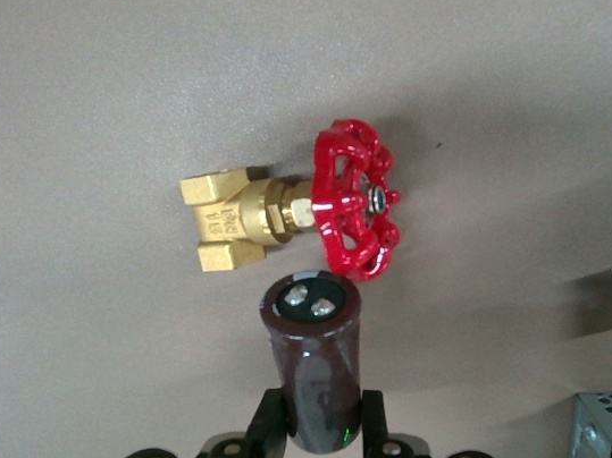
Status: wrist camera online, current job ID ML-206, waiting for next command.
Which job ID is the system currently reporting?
ML-206

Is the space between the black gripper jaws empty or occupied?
Occupied

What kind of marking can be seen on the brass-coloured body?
Raised lettering

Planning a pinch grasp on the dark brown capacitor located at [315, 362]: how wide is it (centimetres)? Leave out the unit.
2.6

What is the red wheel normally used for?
Opening or closing the valve by hand

